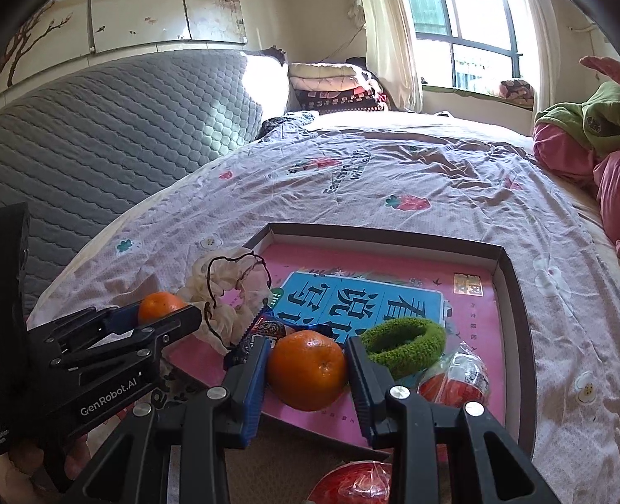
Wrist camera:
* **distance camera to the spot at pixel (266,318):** 19.9 centimeters
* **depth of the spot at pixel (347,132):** 82.8 centimeters
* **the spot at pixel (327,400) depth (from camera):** 9.6 centimeters
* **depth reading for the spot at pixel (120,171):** 59.2 centimeters
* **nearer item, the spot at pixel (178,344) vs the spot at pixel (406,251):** The spot at pixel (178,344)
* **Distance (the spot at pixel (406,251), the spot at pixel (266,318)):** 17.5 centimeters
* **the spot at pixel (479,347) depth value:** 16.5 centimeters
